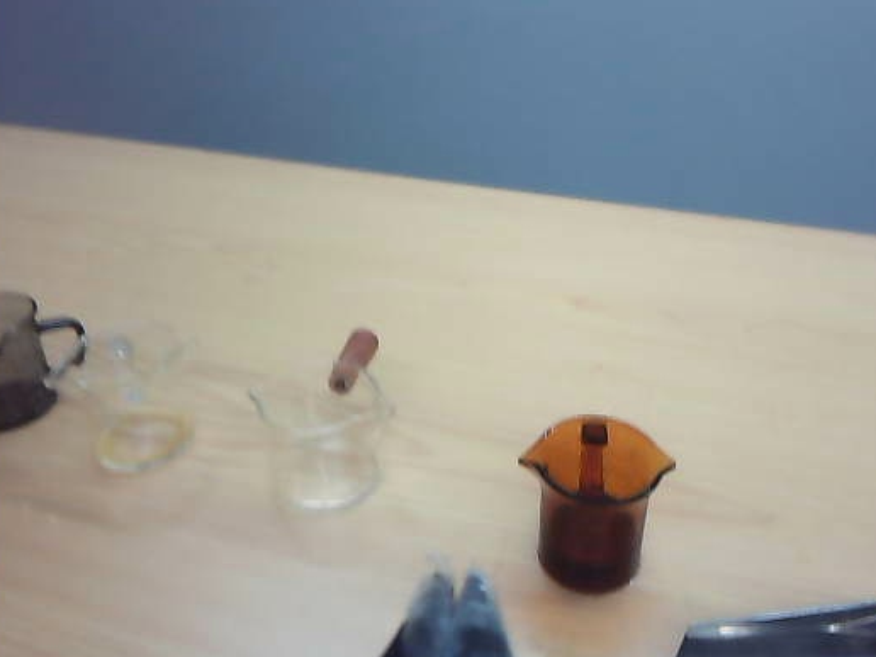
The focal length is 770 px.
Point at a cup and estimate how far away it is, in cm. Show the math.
Location: (17, 393)
Opposite edges: (32, 299), (32, 420)
Apparent size = 420 - 299 = 121 px
Physical size ~ 7.1 cm
Distance = focal length * physical size / apparent size = 770 * 7.1 / 121 = 45.2 cm
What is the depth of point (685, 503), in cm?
41.8
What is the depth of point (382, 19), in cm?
72.8
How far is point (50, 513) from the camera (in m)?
0.396
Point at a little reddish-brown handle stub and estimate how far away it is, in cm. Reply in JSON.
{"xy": [360, 347], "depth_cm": 45.5}
